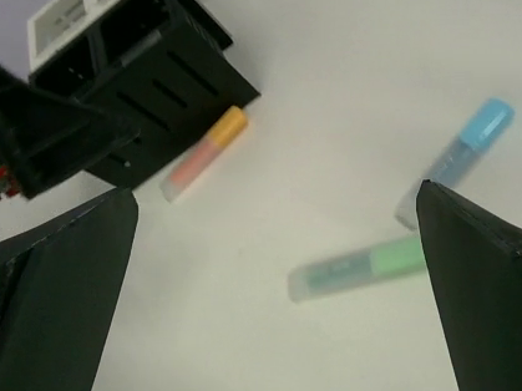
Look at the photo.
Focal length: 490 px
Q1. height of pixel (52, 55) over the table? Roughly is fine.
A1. Roughly 13 cm.

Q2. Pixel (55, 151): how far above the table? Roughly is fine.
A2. Roughly 19 cm.

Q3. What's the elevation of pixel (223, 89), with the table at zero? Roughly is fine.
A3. Roughly 4 cm.

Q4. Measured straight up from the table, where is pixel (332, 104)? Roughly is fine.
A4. Roughly 0 cm.

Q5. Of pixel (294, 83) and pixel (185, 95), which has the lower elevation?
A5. Pixel (294, 83).

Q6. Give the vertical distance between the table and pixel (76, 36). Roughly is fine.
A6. Roughly 13 cm.

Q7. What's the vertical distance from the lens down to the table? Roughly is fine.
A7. Roughly 36 cm.

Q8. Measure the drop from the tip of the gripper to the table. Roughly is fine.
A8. Roughly 24 cm.

